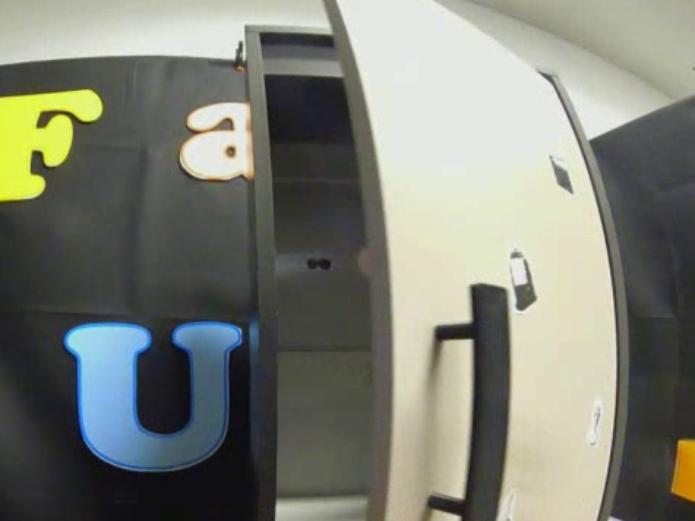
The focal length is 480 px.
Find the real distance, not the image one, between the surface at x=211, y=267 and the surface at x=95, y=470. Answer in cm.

Measured in 3D, the distance from the surface at x=211, y=267 to the surface at x=95, y=470 is 47.3 cm.

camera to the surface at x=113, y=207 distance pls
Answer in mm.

The range from the camera to the surface at x=113, y=207 is 800 mm.

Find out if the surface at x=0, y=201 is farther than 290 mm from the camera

Yes.

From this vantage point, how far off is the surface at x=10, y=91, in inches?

In camera coordinates, the surface at x=10, y=91 has a depth of 31.6 in.

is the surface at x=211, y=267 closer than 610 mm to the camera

No.

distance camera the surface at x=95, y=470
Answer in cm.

From the viewpoint of this photo, the surface at x=95, y=470 is 64.6 cm away.

